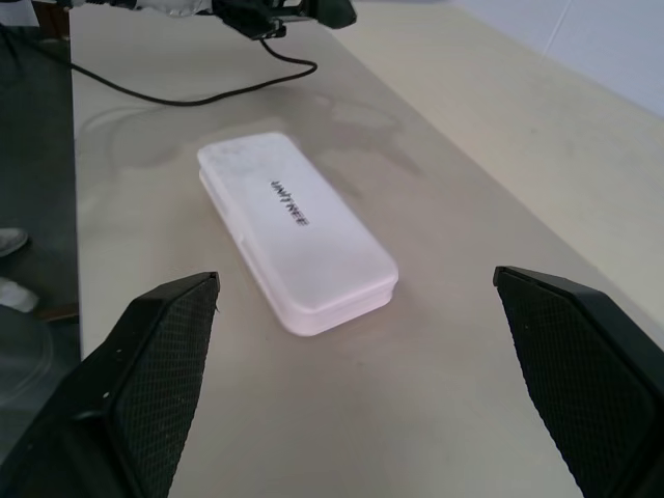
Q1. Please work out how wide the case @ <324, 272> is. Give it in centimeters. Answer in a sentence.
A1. Measured across, the case @ <324, 272> comes to 8.6cm.

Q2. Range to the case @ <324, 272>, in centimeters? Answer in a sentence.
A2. The distance between the lens and the case @ <324, 272> is 26.5cm.

